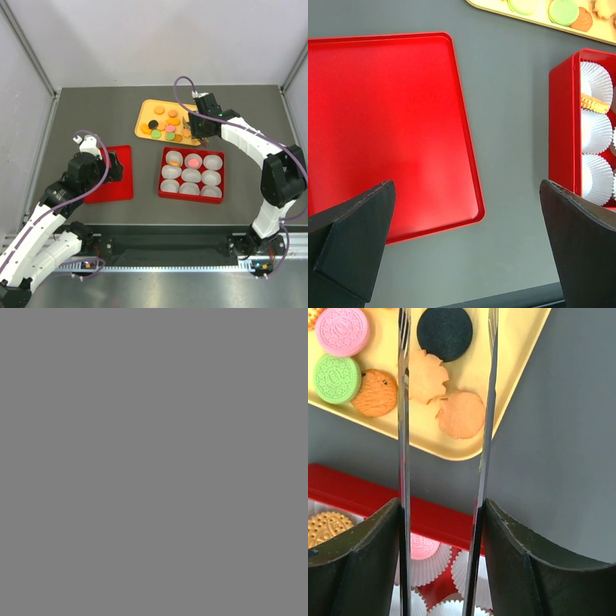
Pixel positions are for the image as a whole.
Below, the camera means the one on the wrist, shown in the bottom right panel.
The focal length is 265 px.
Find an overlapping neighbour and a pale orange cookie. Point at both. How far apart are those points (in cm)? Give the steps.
Overlapping neighbour: at (462, 415), depth ≈ 22.4 cm
Pale orange cookie: at (427, 374), depth ≈ 21.7 cm
Difference in the image plane ≈ 4.3 cm
Depth difference = 22.4 − 21.7 = 0.7 cm
Distance = √(difference in the image plane² + depth difference²) = √(4.3² + 0.7²) = 4.4 cm
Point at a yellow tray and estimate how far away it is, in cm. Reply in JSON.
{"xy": [516, 378], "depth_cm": 22.1}
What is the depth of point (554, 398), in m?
0.234
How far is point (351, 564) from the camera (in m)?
0.067
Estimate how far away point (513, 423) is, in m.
0.241
